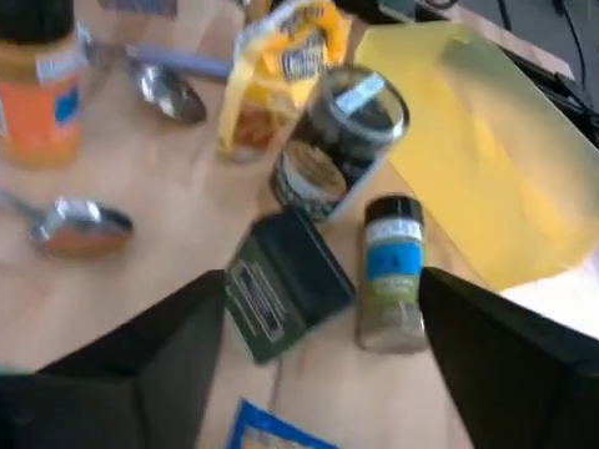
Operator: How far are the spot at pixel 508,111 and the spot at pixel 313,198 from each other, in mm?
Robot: Roughly 324 mm.
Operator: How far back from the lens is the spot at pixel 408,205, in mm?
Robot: The camera is 290 mm from the spot at pixel 408,205.
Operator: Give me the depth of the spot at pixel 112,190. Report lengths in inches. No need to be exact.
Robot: Roughly 10 in from the viewpoint.
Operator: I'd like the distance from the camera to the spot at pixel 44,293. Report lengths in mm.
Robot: That's 214 mm.
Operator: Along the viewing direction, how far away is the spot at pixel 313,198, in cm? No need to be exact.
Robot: Depth: 25 cm.
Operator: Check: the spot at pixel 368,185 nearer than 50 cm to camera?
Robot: yes
